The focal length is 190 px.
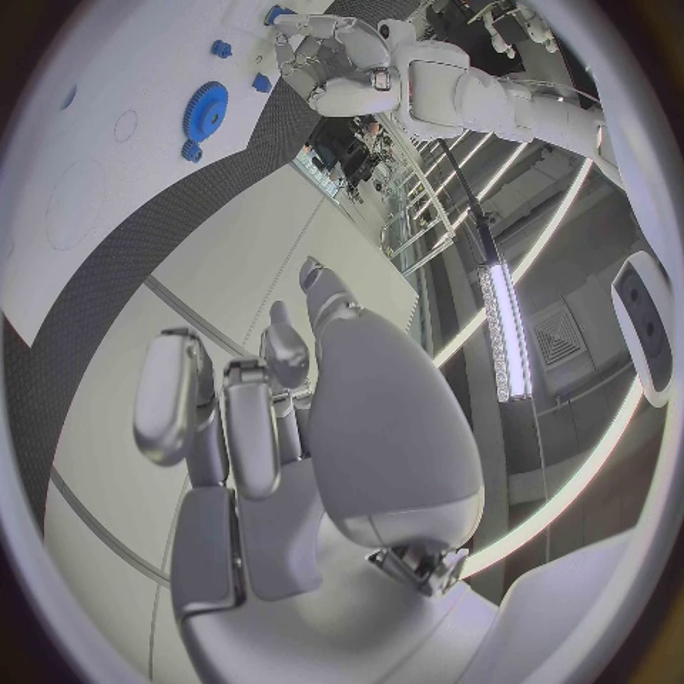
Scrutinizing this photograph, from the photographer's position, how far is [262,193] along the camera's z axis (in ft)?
3.435

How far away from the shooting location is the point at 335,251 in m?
1.289

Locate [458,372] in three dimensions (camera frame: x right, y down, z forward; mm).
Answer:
(1614, 322, 2250)

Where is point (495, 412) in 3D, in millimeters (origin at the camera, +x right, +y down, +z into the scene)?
(1837, 650, 1731)

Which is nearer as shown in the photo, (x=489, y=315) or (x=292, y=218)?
(x=489, y=315)

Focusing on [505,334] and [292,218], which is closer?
[505,334]

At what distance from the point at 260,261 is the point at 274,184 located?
0.434 m

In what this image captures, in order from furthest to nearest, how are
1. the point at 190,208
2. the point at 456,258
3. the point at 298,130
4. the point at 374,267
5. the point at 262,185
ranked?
1. the point at 456,258
2. the point at 374,267
3. the point at 262,185
4. the point at 298,130
5. the point at 190,208

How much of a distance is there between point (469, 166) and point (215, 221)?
15.478 feet

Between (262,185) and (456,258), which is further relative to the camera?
(456,258)

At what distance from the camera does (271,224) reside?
1.111 metres

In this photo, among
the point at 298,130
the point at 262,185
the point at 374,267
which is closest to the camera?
the point at 298,130

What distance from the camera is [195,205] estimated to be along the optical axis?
0.260 metres

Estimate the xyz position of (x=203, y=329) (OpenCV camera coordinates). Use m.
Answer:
(-0.605, -0.045, 0.757)

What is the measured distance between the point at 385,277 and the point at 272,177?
984 millimetres

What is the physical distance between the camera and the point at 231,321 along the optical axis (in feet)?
3.497

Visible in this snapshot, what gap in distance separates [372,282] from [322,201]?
1.953ft

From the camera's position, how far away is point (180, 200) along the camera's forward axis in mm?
207

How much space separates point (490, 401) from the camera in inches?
71.92

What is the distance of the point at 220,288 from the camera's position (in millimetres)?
1006

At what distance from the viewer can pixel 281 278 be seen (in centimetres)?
120.2

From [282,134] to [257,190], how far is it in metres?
0.838

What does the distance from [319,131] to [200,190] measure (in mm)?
1812
